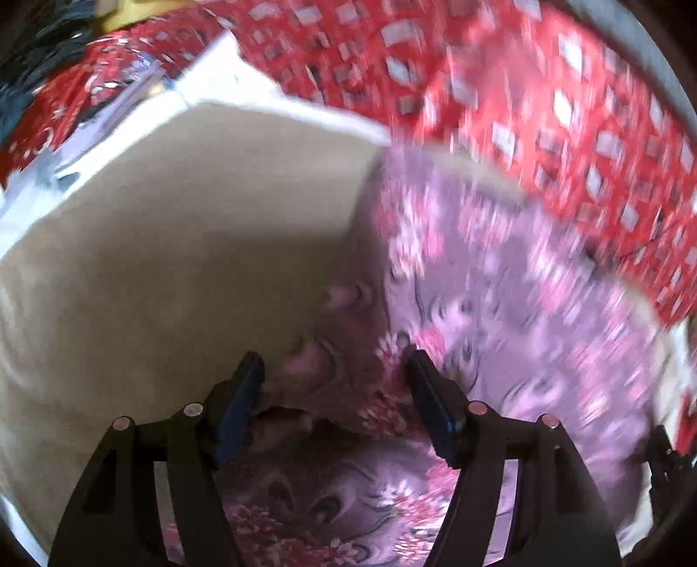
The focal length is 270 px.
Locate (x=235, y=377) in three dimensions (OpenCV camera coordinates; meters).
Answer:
(-0.037, 0.033, 0.088)

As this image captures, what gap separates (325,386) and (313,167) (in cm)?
13.9

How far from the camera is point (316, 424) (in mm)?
96

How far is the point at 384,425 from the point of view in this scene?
9.7 centimetres

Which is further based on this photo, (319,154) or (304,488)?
(319,154)

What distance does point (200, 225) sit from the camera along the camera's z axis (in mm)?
142

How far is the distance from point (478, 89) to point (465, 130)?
0.206 ft

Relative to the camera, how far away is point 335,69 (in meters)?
0.28

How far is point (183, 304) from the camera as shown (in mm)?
120

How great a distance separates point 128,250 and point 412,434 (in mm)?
185

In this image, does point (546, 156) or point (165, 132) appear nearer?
point (165, 132)

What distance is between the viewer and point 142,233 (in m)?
0.14

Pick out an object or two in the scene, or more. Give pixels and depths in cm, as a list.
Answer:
- beige cushion (174, 244): 13.5 cm

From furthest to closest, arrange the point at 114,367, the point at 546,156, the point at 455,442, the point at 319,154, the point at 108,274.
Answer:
the point at 546,156 > the point at 319,154 > the point at 108,274 > the point at 114,367 > the point at 455,442

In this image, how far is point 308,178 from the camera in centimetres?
16.5

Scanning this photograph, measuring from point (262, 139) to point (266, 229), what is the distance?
0.316 ft

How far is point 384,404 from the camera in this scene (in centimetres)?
10.0

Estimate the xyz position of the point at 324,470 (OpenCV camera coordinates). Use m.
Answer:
(-0.005, 0.071, 0.086)
